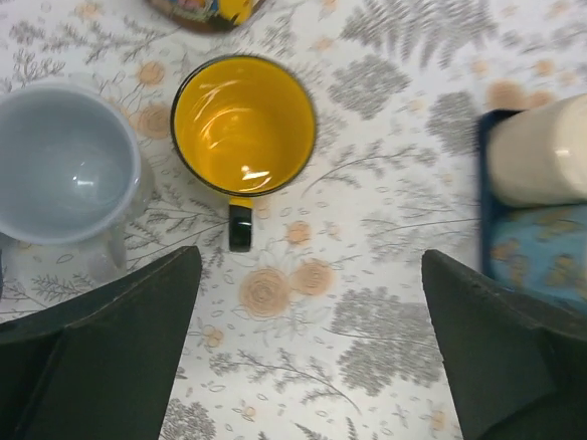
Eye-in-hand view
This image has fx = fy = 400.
Q1. Which way should I push the white cup @ 568,151 to get it closer to the yellow mug @ 244,125: left or right, from the camera's view?
A1. Left

Q2. In standard image pixel coordinates, would the check x(the white cup @ 568,151) < x(the yellow mug @ 244,125) pass?
A2. No

Q3. Would a gripper nudging the dark blue tray @ 493,210 straight to the image's closest side edge push it left or right?
A3. Right

